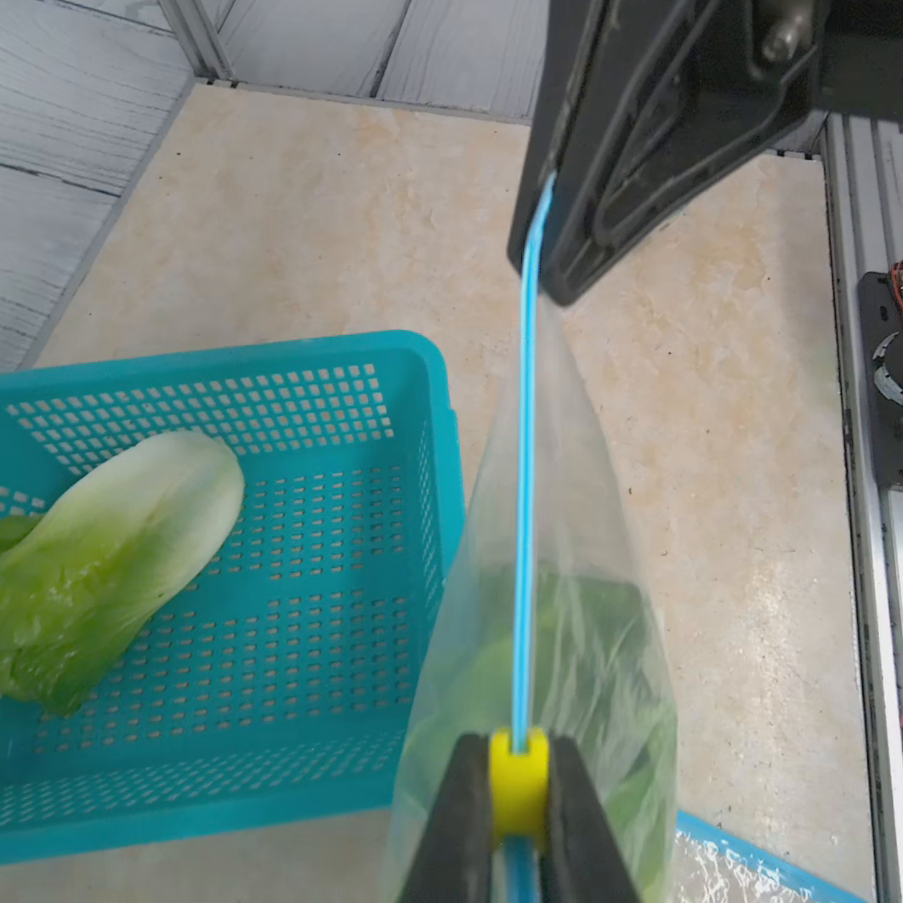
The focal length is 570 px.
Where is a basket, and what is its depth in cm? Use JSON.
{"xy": [241, 724], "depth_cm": 36.6}
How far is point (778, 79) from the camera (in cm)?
11.5
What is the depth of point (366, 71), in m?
0.65
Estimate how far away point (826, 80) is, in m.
0.12
